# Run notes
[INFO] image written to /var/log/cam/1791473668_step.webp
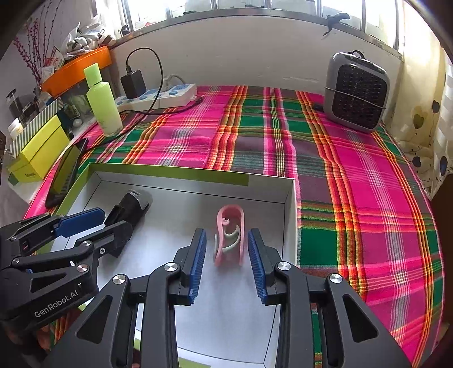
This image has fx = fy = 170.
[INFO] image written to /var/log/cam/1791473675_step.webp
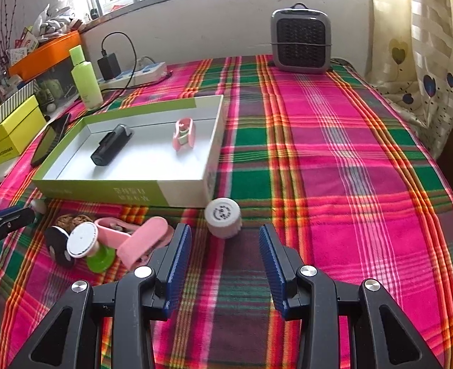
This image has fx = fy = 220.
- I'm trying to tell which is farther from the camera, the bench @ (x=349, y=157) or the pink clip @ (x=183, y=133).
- The pink clip.
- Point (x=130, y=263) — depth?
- About 14.2 cm.
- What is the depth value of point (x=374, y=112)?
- About 26.4 cm.
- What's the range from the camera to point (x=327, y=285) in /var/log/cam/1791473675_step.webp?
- About 7.0 cm.
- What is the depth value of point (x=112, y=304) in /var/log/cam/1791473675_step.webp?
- About 6.5 cm.
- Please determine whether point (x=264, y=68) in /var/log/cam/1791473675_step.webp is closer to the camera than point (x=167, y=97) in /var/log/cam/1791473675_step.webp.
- Nope.
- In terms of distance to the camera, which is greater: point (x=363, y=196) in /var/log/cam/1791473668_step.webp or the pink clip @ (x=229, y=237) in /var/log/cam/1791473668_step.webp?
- Point (x=363, y=196) in /var/log/cam/1791473668_step.webp.
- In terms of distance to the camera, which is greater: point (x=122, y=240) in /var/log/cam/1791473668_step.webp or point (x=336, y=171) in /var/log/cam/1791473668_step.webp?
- Point (x=336, y=171) in /var/log/cam/1791473668_step.webp.
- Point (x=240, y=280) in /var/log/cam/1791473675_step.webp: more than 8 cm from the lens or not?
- Yep.
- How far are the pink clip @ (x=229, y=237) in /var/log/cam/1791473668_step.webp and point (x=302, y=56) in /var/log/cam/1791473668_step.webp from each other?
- About 48.7 cm.
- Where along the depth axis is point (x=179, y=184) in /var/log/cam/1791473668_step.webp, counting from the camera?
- About 16.9 cm.
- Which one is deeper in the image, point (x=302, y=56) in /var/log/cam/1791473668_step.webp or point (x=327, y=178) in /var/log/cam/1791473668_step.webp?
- Point (x=302, y=56) in /var/log/cam/1791473668_step.webp.
